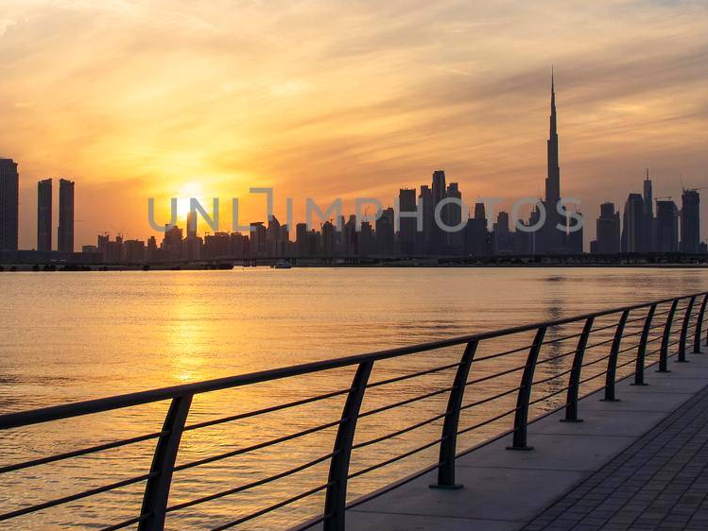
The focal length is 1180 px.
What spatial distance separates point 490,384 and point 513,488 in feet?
56.9

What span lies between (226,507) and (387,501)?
492 centimetres

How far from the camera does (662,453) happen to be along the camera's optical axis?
11.8 m

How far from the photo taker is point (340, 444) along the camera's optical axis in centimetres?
787

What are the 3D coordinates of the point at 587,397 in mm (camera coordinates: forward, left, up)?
(16300, -3211, -1807)

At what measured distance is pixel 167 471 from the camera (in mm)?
5944

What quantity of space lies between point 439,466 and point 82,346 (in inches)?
1712

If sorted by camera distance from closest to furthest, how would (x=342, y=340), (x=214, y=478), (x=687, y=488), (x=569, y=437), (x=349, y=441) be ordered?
(x=349, y=441)
(x=687, y=488)
(x=569, y=437)
(x=214, y=478)
(x=342, y=340)

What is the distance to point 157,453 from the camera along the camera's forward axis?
6019 millimetres

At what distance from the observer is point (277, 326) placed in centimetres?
6570

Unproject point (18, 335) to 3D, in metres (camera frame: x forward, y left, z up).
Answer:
(59.50, 16.82, -3.51)

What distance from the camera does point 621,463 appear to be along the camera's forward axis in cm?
1126

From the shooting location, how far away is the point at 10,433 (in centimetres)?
2187

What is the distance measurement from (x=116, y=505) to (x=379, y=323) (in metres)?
47.8

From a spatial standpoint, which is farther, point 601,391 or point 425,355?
point 425,355

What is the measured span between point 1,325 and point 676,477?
64340mm

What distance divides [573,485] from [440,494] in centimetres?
126

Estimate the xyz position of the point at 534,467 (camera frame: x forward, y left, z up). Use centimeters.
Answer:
(1099, -167, -186)

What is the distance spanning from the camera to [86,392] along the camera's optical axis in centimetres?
3047

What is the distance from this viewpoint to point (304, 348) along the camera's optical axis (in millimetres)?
46091

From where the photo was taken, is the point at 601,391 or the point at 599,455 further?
the point at 601,391

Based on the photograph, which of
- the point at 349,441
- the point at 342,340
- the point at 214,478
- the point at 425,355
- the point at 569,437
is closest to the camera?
the point at 349,441
